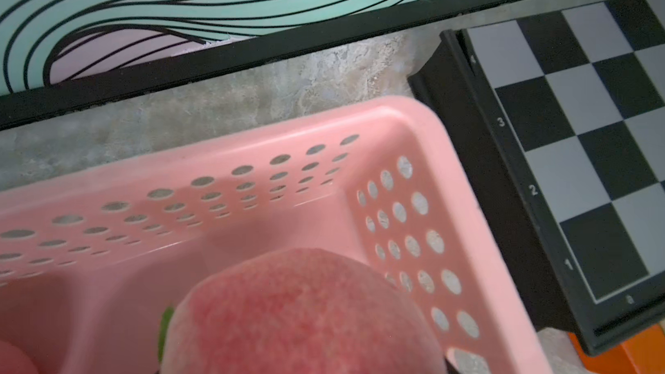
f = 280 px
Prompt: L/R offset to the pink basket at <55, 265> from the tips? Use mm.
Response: 120 millimetres to the left

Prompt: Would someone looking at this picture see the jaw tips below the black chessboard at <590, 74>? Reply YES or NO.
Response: YES

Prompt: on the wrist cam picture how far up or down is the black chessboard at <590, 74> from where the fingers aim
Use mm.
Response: 73 millimetres up

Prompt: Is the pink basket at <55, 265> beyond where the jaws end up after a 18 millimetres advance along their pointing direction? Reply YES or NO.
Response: YES

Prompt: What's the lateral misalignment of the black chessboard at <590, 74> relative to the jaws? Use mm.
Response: 184 millimetres to the right

